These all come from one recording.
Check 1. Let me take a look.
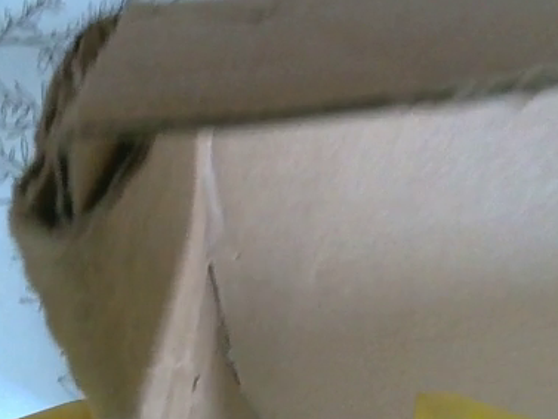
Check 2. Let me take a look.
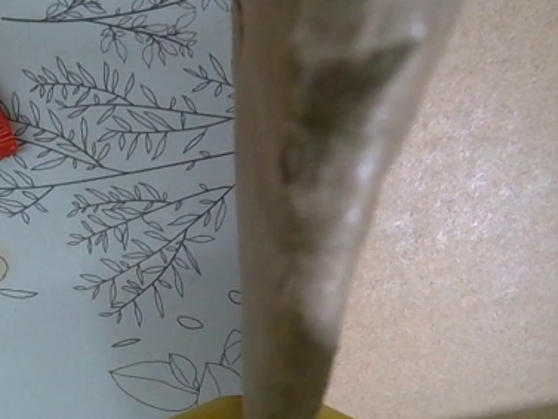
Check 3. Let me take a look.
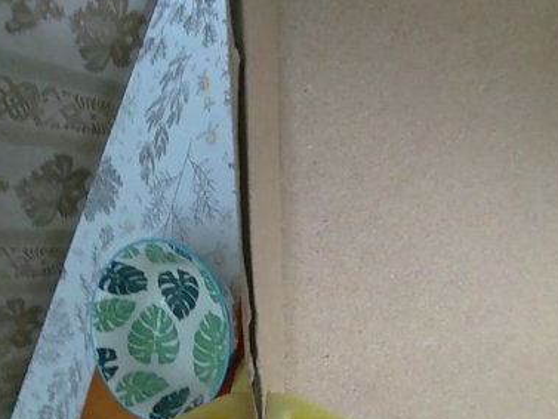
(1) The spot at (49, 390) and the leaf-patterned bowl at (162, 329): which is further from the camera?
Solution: the spot at (49, 390)
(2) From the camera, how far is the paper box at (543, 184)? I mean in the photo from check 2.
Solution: 158 millimetres
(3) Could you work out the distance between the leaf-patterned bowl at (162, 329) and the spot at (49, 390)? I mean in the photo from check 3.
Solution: 167 millimetres
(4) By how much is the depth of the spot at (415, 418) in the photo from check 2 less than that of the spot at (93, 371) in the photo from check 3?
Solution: 297 millimetres
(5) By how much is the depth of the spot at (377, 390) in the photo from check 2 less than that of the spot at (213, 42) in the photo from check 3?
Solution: 271 millimetres
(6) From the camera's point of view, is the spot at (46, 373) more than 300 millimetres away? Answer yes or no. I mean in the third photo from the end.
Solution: no
